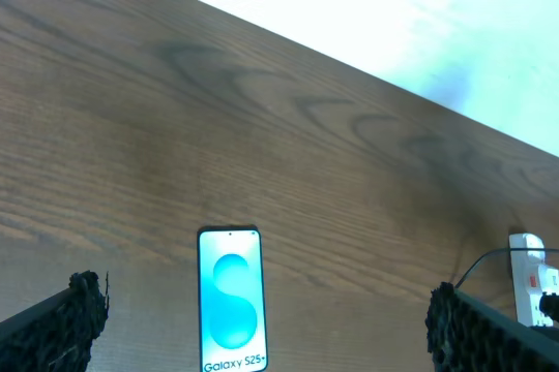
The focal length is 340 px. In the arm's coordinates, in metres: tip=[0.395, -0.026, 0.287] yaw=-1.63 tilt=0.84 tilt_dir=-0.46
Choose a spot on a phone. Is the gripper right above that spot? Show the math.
Phone: at (230, 273)
Spot straight below the gripper: (151, 292)
Offset right in the picture ≈ 0.082 m
Offset up in the picture ≈ 0.022 m
Picture right, in the arm's axes = (cos(yaw), sin(yaw)) = (cos(-1.63), sin(-1.63)) = (-0.059, -0.998)
Picture up, in the arm's axes = (-sin(yaw), cos(yaw)) = (0.998, -0.059)
Move = offset right * picture right + offset up * picture up = 0.082 * (-0.059, -0.998) + 0.022 * (0.998, -0.059) = (0.017, -0.083) m
New position = tip + move = (0.395, -0.026) + (0.017, -0.083) = (0.412, -0.109) m
Length of the move = sqrt(0.017^2 + (-0.083)^2) = 0.085 m
Lined up (within 0.02 m)? 0.085 >= 0.02, so no
